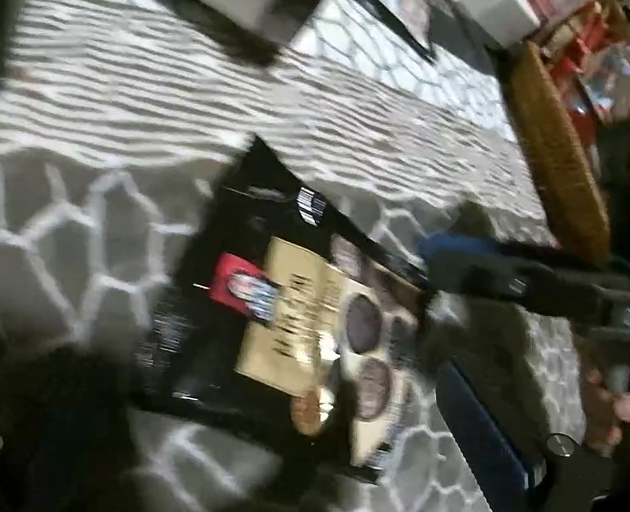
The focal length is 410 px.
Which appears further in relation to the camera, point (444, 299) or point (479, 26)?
point (479, 26)

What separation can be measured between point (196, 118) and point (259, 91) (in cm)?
4.3

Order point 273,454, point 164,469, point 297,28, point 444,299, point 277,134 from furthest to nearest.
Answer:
point 444,299 > point 277,134 > point 297,28 > point 273,454 > point 164,469

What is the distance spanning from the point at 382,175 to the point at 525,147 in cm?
30.4

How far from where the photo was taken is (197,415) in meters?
0.12

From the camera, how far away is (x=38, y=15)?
0.395 ft

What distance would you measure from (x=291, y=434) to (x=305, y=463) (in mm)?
19

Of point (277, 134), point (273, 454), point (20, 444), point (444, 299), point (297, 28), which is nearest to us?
point (20, 444)

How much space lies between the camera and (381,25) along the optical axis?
11.85 inches

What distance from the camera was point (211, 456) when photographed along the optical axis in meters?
0.12

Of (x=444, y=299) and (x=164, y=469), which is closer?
(x=164, y=469)

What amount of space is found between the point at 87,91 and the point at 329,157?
0.397 ft

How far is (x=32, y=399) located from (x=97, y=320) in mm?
33

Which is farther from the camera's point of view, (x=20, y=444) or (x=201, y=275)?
(x=201, y=275)

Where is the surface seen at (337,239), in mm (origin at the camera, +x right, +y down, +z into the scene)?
(10, -7, 178)

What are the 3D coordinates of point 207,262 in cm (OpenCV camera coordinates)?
(-3.7, 0.2, 13.7)

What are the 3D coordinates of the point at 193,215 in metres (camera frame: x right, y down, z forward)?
(-0.045, -0.015, 0.147)

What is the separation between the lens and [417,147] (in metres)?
0.27

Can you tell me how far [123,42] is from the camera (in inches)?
5.71

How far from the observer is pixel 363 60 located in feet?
0.85

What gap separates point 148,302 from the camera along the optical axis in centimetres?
12.7

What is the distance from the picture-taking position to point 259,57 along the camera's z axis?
195 millimetres

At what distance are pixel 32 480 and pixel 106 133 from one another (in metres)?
0.12
